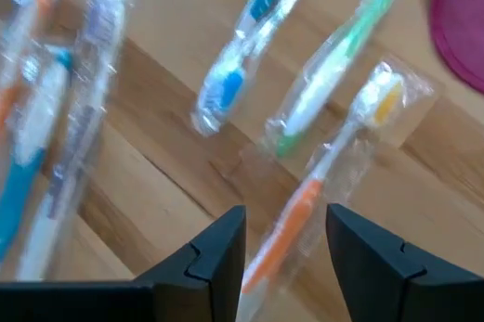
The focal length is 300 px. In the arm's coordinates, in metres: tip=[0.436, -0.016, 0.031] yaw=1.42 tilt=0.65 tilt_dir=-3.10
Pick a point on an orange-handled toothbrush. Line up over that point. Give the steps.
Orange-handled toothbrush: at (317, 186)
Where the gripper would land: (295, 220)
Offset right in the picture ~ 0.011 m
Offset up in the picture ~ 0.017 m
Picture right, in the arm's axes = (cos(yaw), sin(yaw)) = (cos(1.42), sin(1.42)) = (0.150, 0.989)
Picture up, in the arm's axes = (-sin(yaw), cos(yaw)) = (-0.989, 0.150)
Move = offset right * picture right + offset up * picture up = 0.011 * (0.150, 0.989) + 0.017 * (-0.989, 0.150) = (-0.015, 0.013) m
New position = tip + move = (0.436, -0.016) + (-0.015, 0.013) = (0.421, -0.003) m
Length of the move = sqrt((-0.015)**2 + 0.013**2) = 0.01985 m
Lined up to begin with (within 0.02 m)? 0.01985 < 0.02, so yes
